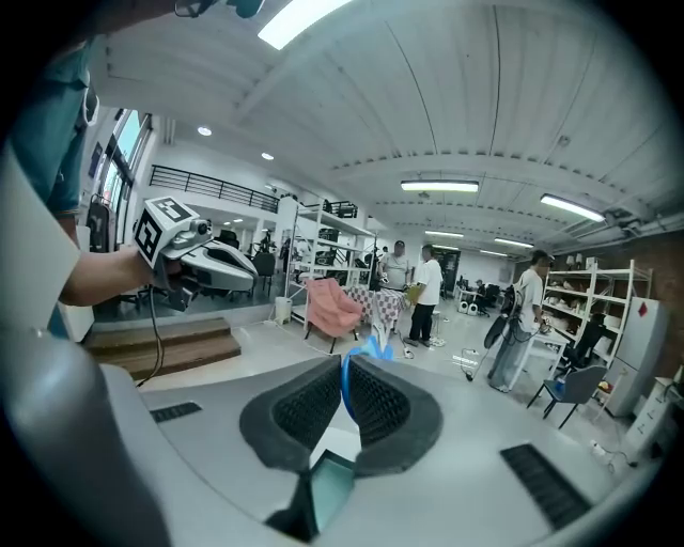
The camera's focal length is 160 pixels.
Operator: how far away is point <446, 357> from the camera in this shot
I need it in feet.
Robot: around 7.6 feet
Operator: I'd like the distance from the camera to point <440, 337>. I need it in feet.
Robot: around 10.2 feet
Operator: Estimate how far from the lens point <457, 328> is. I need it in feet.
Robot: around 12.2 feet
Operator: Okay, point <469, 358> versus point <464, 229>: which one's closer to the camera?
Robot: point <469, 358>
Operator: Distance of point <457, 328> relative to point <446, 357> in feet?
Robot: around 6.3 feet
